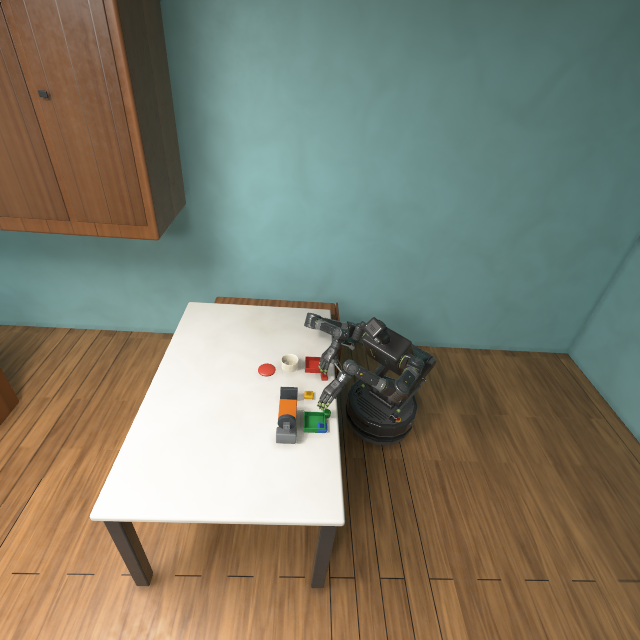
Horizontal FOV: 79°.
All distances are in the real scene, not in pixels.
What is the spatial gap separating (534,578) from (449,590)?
522 millimetres

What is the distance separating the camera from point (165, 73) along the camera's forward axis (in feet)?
7.606

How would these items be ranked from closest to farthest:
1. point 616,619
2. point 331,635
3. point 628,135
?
1. point 331,635
2. point 616,619
3. point 628,135

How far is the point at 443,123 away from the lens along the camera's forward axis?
103.84 inches

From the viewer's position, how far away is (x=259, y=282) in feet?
11.034

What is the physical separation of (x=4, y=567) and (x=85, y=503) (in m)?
0.435

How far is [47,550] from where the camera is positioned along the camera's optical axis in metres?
2.117

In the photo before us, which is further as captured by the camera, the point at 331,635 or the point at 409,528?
the point at 409,528

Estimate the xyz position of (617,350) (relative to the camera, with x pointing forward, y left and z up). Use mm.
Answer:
(3317, -2573, -264)

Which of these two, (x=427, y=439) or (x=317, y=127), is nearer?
(x=317, y=127)

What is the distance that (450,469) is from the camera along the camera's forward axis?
2.727m

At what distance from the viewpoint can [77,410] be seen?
9.448ft

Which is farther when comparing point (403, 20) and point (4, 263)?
point (4, 263)

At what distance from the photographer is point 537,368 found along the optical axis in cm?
369.4

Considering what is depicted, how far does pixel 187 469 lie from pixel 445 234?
2539mm

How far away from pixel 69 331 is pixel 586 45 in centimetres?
455.7

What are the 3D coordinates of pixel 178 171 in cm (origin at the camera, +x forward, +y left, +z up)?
(265.4, 97.9, 102.8)

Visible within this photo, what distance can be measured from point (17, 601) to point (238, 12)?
11.183ft

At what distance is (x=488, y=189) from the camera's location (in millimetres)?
2912

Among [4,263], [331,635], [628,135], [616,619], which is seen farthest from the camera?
[4,263]

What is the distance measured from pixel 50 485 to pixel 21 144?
2005 mm

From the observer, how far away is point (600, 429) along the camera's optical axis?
3138 mm

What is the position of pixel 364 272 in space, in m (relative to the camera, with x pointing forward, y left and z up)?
(3.321, -0.385, 0.411)
